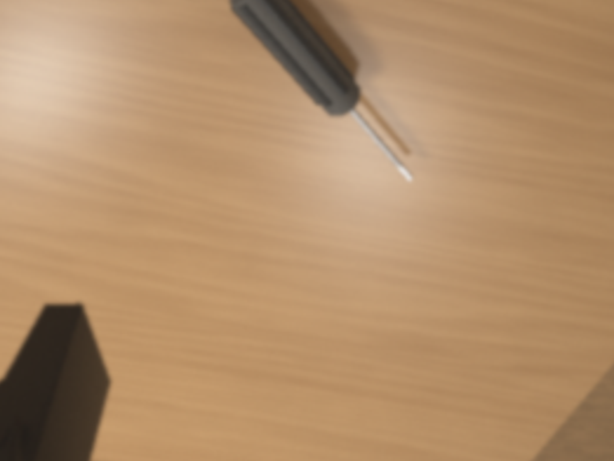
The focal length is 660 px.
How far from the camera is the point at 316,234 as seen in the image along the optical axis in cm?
38.1

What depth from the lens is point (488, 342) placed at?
1.456 feet

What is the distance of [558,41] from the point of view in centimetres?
29.5

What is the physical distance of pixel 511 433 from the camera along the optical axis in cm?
51.7

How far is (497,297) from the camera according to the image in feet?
1.36

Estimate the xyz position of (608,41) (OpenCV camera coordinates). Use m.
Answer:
(0.137, -0.086, 0.295)

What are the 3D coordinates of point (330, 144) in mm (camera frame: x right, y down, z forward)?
(12, -45, 338)

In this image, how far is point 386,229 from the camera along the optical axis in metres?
0.38

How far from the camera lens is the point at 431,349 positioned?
0.45 m

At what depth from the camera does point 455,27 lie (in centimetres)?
29.2
